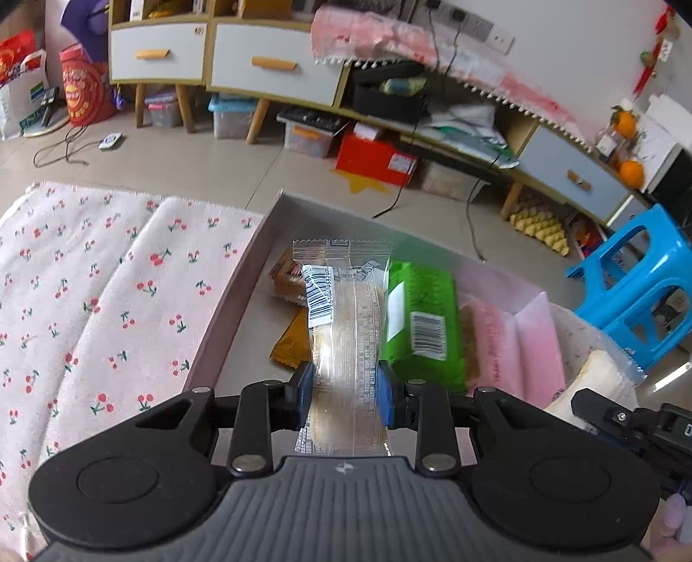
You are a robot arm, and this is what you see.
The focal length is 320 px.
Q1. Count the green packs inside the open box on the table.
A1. One

Q2. Say how far the green pack located at [422, 320] is from the cloth located at [87, 281].
A2. around 9.8 in

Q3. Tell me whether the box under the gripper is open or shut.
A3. Open

Q4. At what distance from the camera does the cloth located at [87, 281] appear?
A4. around 7.6 in

Q5. The box located at [225, 311] is how far from the point at [521, 325]?
A5. around 10.2 in

Q6. Figure out whether the green pack located at [422, 320] or the point at [586, 164] is nearer the camera.
A6. the green pack located at [422, 320]

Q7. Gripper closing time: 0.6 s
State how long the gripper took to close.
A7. 0.6 s

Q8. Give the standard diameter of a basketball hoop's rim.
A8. 18 inches (about 46 cm)

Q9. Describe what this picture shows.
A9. A black two-fingered gripper holds a clear-wrapped pale snack with a barcode above an open box of colourful packets, on a table with a cherry-print cloth in a cluttered room.

